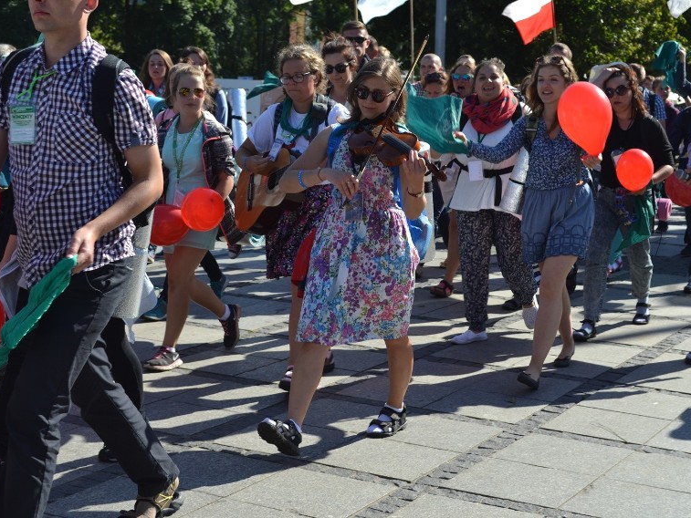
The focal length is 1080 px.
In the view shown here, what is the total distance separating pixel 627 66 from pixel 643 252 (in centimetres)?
155

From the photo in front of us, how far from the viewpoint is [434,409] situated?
5.87m

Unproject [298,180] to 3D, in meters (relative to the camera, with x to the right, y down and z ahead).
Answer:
(-0.23, -0.38, 5.17)

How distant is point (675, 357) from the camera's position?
281 inches

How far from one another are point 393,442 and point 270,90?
5069 mm

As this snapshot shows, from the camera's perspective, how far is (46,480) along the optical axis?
142 inches

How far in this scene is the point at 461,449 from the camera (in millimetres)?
5177

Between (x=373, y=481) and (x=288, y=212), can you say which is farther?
(x=288, y=212)

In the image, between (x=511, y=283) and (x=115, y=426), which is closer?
(x=115, y=426)

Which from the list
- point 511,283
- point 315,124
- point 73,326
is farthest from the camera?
point 511,283

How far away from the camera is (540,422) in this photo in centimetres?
563

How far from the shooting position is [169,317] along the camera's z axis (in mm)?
6841

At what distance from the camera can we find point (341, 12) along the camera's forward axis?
45.5 m

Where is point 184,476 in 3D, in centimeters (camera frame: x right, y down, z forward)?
(-70, 95, 475)

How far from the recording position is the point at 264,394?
244 inches

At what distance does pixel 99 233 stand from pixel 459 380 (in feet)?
11.1

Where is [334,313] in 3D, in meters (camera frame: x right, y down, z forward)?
(-0.05, 0.25, 5.07)

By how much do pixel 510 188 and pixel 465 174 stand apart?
88 cm

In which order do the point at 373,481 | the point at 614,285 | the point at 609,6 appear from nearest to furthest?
1. the point at 373,481
2. the point at 614,285
3. the point at 609,6

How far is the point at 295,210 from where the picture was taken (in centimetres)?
614

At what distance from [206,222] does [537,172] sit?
202cm

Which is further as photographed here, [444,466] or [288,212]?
[288,212]

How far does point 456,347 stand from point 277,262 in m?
1.79
